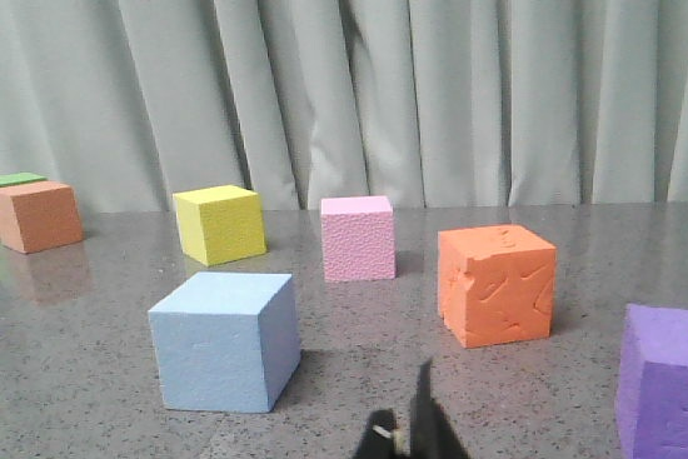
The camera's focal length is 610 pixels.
Which side of the frame, left or right, would you cut away to lose the yellow cube near column 220, row 224 while keeping the rough block near column 357, row 224? left
To make space for a caption beside the rough block near column 357, row 224, away from the yellow cube near column 220, row 224, should the image be padded on the left or right edge? right
To get the smooth blue block near column 227, row 340 more centred, should the arm rotate the camera a bit right? no
Starting from the middle of the photo, should the arm slide right or left to avoid the smooth blue block near column 227, row 340? right
